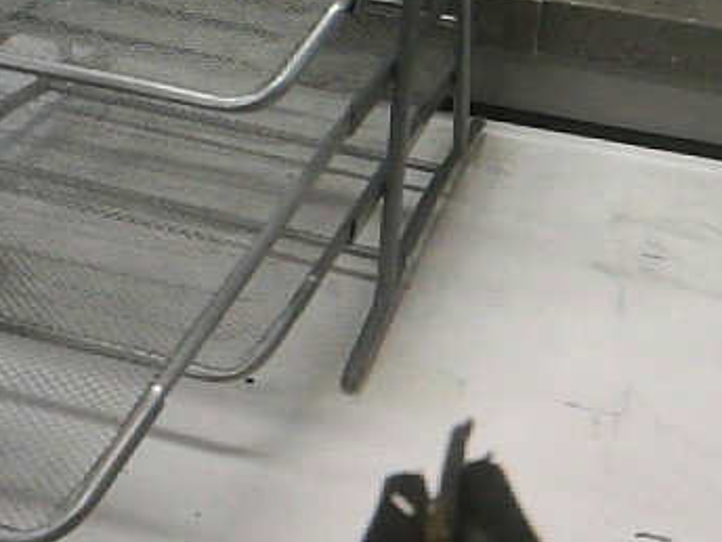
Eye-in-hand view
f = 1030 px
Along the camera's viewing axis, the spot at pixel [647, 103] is 68.8 cm out.
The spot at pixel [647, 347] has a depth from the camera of 53.3 cm.
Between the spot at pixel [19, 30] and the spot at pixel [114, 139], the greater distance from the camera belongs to the spot at pixel [114, 139].
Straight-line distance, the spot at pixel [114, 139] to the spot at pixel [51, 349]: 19.4 cm.
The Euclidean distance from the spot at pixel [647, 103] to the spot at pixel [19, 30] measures 41.5 cm.
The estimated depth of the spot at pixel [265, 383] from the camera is 50.4 cm.
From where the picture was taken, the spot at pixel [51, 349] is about 51.9 cm away.
